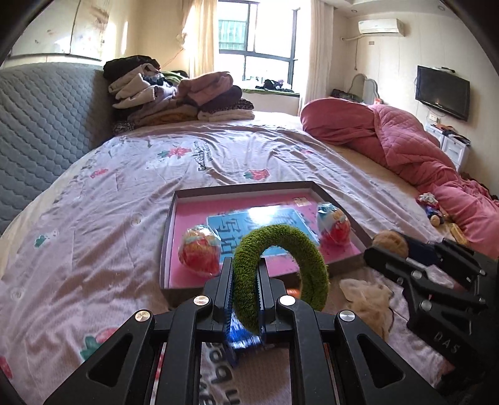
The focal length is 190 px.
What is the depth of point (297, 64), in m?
2.689
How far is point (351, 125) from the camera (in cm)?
75.0
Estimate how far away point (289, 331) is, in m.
0.066
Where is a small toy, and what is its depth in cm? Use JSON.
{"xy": [200, 249], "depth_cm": 22.2}
